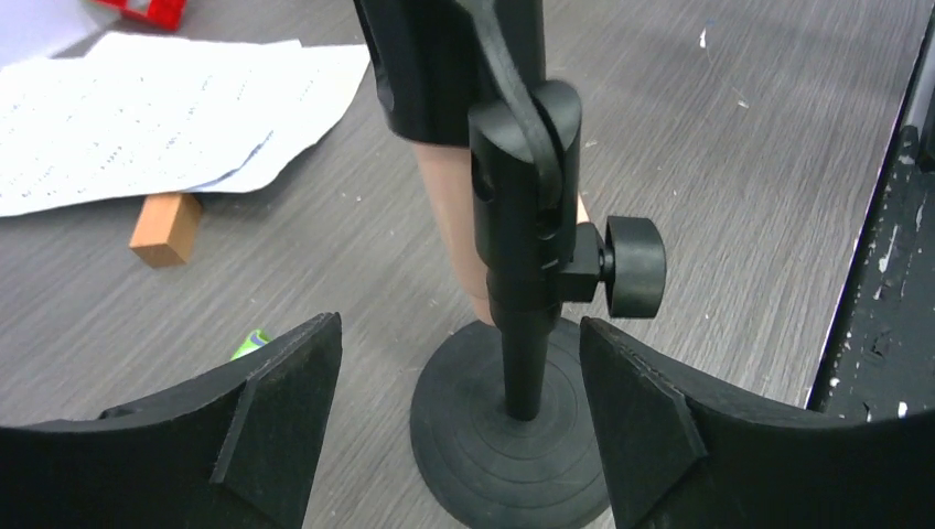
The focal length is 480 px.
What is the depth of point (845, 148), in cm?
32.6
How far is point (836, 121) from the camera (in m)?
0.34
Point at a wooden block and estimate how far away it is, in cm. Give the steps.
Pixel: (170, 215)
Opposite edges: (153, 267), (178, 193)
Size in pixels = √((178 − 153)² + (267 − 193)²) = 78 px
Physical size ≈ 5.2 cm
Distance from the camera = focal length × physical size ÷ size in pixels = 480 × 5.2 ÷ 78 = 32.0 cm
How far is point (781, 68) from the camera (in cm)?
37.9
